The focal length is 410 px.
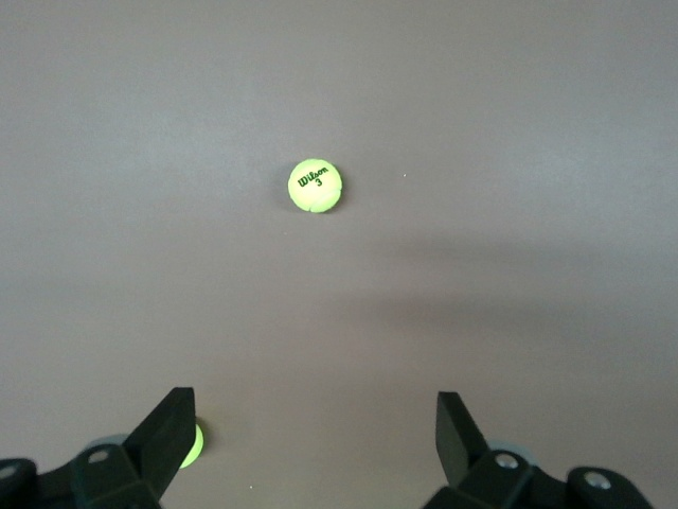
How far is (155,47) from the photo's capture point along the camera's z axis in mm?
540

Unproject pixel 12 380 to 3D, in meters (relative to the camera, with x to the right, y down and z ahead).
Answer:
(-0.494, 0.181, 0.609)

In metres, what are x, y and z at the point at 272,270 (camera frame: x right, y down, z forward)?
(-0.099, 0.017, 0.584)

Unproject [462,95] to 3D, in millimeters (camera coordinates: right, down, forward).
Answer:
(162, -219, 550)

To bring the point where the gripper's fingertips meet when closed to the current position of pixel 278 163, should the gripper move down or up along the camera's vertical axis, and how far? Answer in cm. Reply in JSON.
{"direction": "up", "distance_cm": 19.3}

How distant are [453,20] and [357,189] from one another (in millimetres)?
253

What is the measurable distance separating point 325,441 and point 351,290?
0.24 m

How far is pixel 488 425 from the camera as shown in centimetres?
62.0

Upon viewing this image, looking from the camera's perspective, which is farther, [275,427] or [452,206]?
[275,427]

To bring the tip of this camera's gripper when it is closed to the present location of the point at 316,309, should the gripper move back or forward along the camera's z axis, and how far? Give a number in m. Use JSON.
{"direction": "forward", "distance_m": 0.429}

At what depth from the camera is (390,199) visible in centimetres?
57.0

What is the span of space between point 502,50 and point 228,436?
0.68 metres

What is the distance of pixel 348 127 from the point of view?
1.824ft

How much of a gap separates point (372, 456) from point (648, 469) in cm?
43.0

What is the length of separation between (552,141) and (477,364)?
0.33m

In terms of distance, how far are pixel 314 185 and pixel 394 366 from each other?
0.955ft

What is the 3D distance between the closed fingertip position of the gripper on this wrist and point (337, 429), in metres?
0.50

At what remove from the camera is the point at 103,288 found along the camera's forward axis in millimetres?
588

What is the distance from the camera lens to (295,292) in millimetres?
589

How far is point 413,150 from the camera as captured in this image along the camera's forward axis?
56.0 cm

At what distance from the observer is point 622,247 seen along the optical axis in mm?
581

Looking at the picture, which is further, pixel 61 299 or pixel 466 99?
pixel 61 299

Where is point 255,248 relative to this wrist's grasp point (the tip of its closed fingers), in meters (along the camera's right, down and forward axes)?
(-0.112, -0.077, 0.415)

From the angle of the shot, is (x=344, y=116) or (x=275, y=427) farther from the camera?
(x=275, y=427)

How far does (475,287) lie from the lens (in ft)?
1.93
